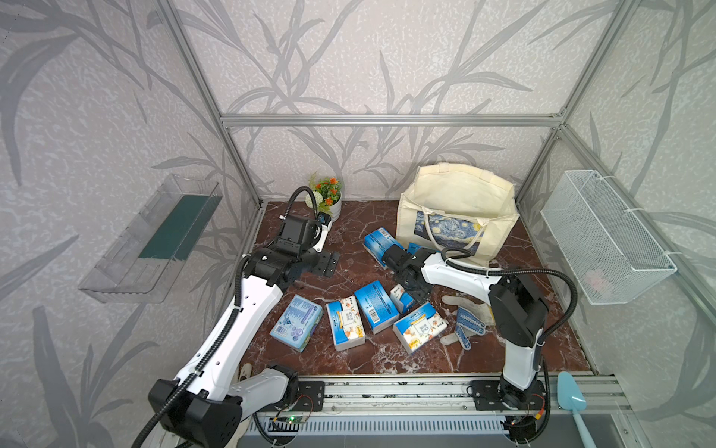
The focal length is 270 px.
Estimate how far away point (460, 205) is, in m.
1.04
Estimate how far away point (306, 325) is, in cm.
82.3
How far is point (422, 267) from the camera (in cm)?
63.8
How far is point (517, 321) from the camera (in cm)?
48.2
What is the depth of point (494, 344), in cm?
84.3
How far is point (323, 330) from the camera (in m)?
0.87
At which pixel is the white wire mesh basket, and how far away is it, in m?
(616, 258), 0.629 m
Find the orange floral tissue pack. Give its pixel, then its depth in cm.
(416, 327), 80.1 cm
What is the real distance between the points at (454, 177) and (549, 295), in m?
0.52
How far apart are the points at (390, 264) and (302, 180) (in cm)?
63.6
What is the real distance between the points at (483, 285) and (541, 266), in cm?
65.4
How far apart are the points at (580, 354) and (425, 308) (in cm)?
48.2
